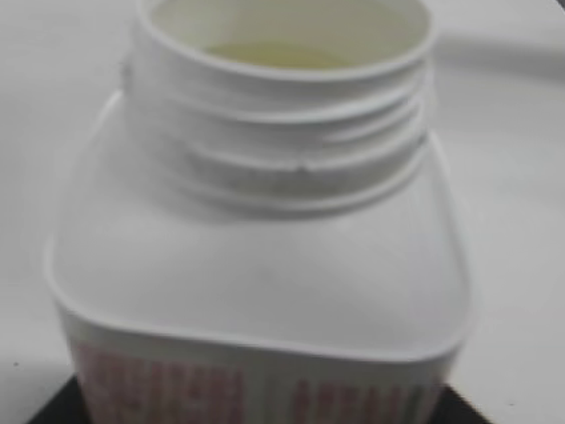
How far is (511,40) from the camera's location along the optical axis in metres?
0.375

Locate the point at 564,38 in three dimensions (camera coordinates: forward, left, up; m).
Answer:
(0.395, -0.164, 0.102)

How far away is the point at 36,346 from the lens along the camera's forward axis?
0.174 meters

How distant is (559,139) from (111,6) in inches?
8.84

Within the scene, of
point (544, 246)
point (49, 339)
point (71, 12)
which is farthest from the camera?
point (71, 12)

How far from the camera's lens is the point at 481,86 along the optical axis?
325 millimetres

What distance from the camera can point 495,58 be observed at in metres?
0.353

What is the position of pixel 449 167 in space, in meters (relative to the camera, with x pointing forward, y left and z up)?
(0.265, -0.066, 0.018)

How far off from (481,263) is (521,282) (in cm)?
1.3

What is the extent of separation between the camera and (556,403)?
0.188m

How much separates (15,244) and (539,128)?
229 millimetres

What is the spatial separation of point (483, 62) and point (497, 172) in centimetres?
10.2

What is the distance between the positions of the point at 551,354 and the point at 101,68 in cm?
20.8

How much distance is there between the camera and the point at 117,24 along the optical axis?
1.034ft

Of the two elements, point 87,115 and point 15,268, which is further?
point 87,115

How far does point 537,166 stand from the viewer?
0.917 feet

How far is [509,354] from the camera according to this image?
198 mm

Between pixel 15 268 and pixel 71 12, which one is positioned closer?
pixel 15 268

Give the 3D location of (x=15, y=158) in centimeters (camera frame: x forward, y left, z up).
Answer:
(23.0, 9.6, 1.9)

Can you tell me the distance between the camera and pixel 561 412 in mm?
186

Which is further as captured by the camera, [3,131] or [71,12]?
[71,12]

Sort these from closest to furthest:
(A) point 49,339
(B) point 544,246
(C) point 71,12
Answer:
(A) point 49,339 → (B) point 544,246 → (C) point 71,12

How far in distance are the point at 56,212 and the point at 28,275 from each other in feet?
0.080
